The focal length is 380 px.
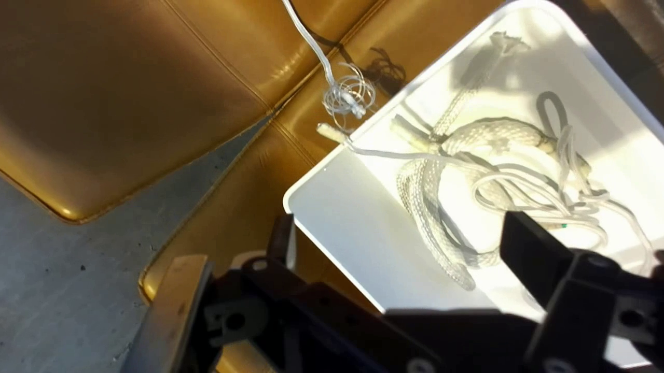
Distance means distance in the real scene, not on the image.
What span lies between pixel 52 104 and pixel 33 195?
9.3 centimetres

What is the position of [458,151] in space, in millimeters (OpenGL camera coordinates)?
(150, 42, -447)

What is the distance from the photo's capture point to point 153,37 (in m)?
0.45

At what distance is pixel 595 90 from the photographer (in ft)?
1.21

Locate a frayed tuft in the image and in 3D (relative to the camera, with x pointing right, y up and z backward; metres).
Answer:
[349,98], at (0.022, 0.107, -0.463)

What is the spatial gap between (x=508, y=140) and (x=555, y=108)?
54 mm

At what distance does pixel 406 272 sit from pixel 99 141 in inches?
14.45

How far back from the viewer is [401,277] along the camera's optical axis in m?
0.46

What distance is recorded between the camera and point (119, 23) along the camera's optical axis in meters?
0.44

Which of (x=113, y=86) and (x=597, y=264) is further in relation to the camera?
(x=113, y=86)

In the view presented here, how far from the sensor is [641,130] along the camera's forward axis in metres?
0.37

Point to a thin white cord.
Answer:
(513, 182)

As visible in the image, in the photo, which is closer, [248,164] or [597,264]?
[597,264]

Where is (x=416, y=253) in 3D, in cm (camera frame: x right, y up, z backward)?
(11.3, -8.8, -50.1)

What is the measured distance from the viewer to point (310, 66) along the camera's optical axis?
46.2 centimetres

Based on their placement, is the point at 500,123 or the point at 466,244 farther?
the point at 466,244

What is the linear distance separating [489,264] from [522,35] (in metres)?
0.29

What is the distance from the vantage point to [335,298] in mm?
93

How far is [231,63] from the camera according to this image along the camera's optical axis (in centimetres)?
47.8
